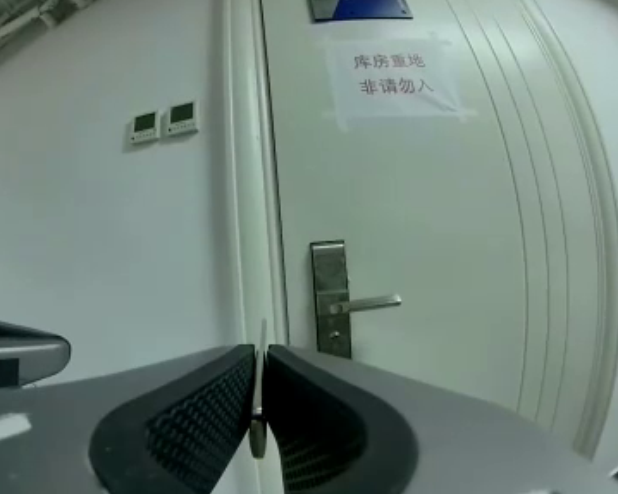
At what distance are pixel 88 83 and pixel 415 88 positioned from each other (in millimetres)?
958

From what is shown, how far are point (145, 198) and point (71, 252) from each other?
286 millimetres

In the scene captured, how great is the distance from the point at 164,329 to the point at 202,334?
9.6cm

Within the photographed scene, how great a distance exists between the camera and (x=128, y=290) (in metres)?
0.530

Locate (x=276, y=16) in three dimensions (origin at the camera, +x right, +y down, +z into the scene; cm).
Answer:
(-6.7, -62.0, 54.7)

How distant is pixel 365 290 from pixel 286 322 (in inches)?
6.84

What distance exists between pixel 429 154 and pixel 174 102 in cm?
62.4

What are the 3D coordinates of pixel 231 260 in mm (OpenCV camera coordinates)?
(-155, 29, 505)

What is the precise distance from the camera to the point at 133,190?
21.17 inches

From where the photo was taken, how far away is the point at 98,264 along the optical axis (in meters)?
0.532

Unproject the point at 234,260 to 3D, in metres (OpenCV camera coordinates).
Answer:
(-0.148, 0.029, 0.506)

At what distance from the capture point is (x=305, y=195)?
53.2cm

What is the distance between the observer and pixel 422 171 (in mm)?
535

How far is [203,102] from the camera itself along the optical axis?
1.780 feet

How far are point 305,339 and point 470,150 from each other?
553 mm

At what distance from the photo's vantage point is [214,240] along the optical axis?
534 mm

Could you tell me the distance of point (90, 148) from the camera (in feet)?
1.778

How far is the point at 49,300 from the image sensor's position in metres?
0.528
